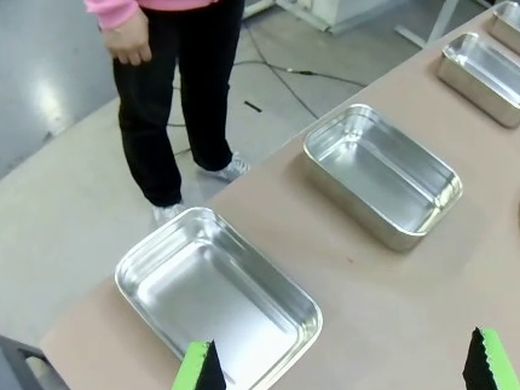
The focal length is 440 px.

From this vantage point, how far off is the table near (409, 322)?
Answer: 45.3 cm
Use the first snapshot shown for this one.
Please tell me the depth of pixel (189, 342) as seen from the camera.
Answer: 42.3 cm
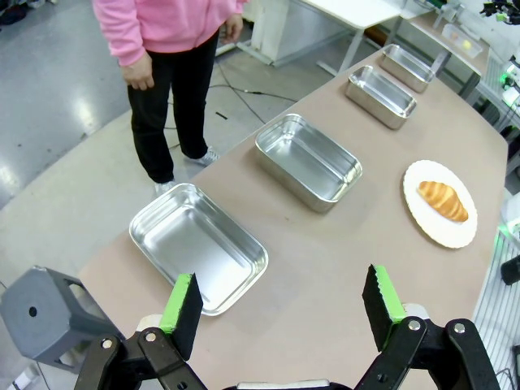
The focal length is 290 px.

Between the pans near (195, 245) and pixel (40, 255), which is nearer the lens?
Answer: The pans near (195, 245)
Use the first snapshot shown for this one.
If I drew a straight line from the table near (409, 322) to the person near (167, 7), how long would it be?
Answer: 73.4 cm
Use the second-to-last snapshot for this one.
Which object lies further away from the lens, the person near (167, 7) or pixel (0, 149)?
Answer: Pixel (0, 149)
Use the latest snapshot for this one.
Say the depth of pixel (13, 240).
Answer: 121.7 cm
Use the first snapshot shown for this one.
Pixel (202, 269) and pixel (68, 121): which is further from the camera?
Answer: Pixel (68, 121)
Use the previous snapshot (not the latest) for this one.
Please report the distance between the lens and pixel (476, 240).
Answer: 52.0 cm
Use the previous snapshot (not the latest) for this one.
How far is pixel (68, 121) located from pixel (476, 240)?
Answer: 176.1 cm
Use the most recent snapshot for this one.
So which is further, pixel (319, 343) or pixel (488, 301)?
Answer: Pixel (488, 301)
